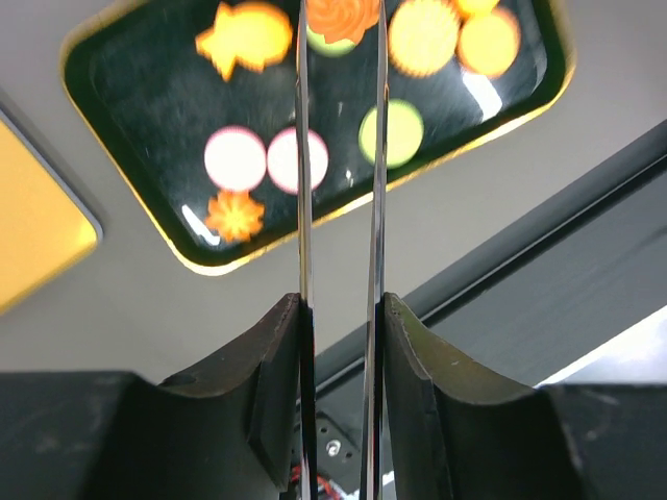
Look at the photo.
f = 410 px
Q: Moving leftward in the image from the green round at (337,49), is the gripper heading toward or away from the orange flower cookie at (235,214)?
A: Toward.
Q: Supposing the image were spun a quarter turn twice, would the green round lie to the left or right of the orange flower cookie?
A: Left.
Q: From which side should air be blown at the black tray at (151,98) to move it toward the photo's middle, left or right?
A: Left.
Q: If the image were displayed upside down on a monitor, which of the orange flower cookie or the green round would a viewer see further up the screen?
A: The orange flower cookie.
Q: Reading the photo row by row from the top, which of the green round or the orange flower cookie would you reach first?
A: The green round.
